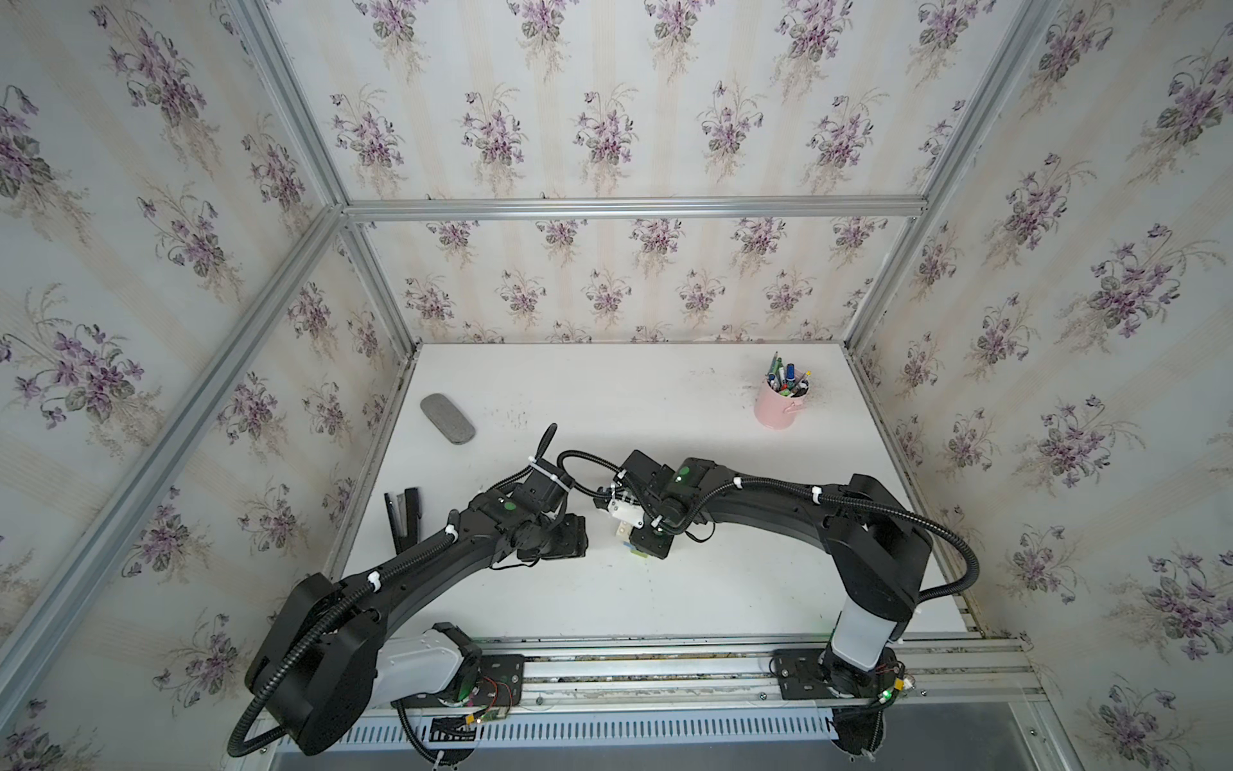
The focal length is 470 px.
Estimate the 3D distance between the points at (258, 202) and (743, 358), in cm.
103.2
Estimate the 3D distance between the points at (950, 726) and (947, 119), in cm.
102.1
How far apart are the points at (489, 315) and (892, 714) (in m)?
1.109
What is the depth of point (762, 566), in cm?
86.6
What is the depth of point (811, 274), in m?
1.114
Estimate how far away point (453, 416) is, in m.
1.041
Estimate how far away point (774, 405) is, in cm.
98.6
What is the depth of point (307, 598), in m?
0.421
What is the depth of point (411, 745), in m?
0.680
